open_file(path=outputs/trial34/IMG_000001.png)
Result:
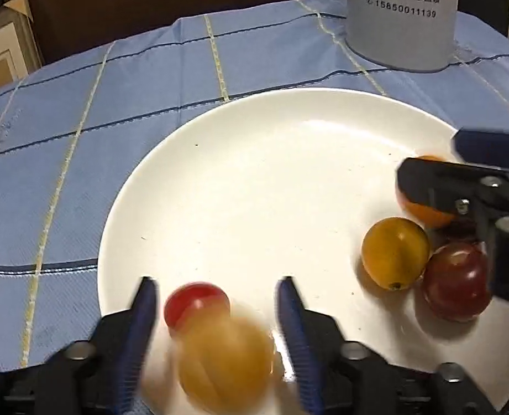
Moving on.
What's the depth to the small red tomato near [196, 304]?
0.149 m
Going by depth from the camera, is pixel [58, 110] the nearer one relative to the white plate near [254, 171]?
no
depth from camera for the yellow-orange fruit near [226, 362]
0.120 m
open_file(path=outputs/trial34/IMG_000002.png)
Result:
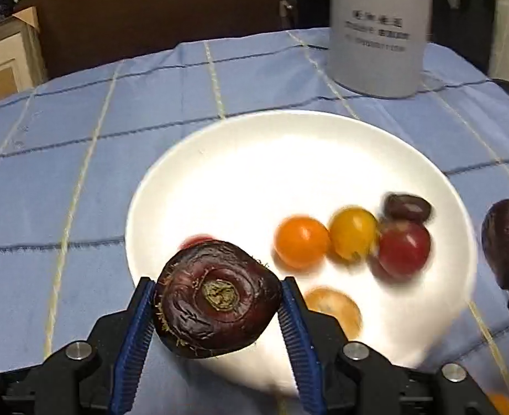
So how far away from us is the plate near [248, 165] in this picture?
0.307 m
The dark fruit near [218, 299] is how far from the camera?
0.104 m
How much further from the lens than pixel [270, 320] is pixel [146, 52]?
0.903 m
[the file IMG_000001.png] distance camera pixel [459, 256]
0.142 m
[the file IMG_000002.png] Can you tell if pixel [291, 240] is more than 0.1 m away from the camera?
yes
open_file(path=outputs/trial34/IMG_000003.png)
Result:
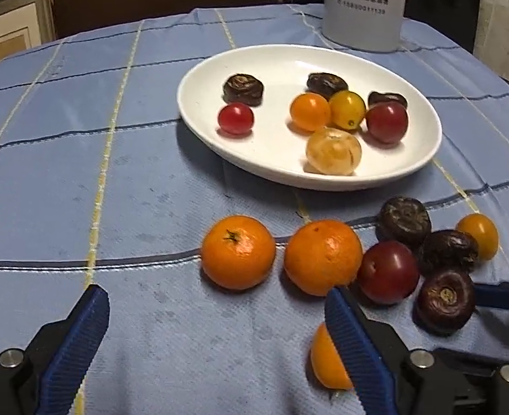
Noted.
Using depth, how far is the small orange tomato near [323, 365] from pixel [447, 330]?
0.086 m
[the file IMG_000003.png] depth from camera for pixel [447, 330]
0.174 m
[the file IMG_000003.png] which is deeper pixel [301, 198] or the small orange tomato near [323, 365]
pixel [301, 198]
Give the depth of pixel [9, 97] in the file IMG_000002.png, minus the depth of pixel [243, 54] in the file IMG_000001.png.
0.108 m
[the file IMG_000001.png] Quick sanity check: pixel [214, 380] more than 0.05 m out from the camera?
yes
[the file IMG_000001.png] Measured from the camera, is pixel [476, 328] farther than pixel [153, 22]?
no
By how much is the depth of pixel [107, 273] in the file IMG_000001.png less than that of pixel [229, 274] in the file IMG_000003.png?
0.027 m
